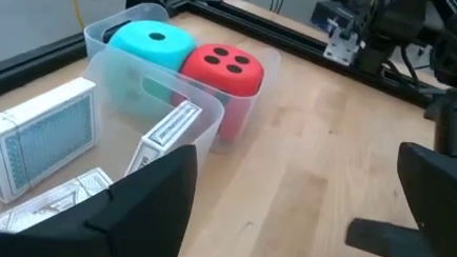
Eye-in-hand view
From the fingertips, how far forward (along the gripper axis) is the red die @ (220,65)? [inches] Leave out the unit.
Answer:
9.7
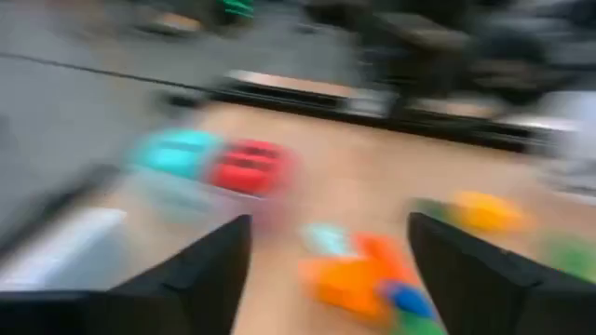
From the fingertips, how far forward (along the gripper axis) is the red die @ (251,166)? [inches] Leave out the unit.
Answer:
8.0
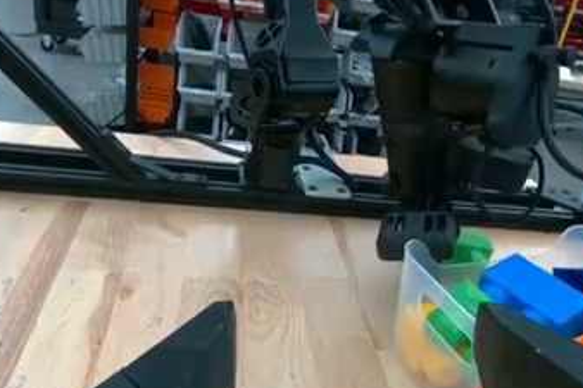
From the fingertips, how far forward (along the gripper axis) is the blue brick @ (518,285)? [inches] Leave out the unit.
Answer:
8.3
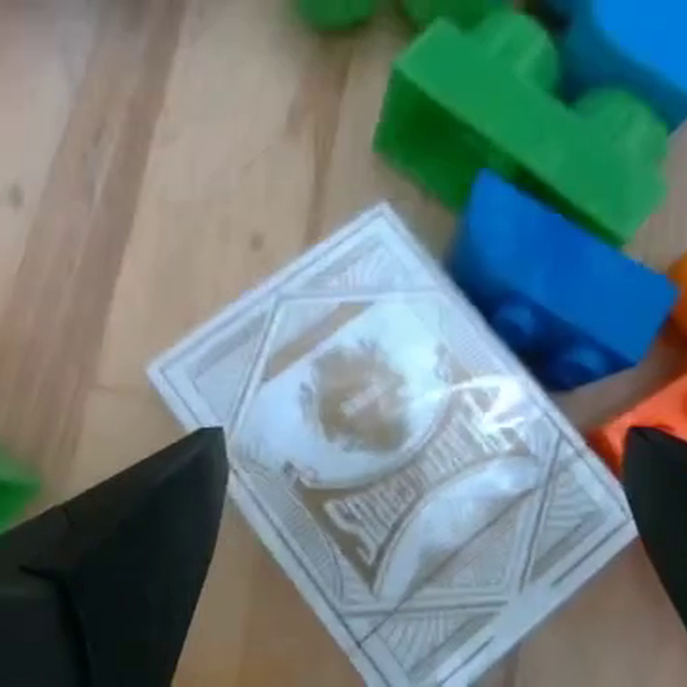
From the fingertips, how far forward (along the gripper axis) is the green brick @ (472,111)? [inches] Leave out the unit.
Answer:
1.8
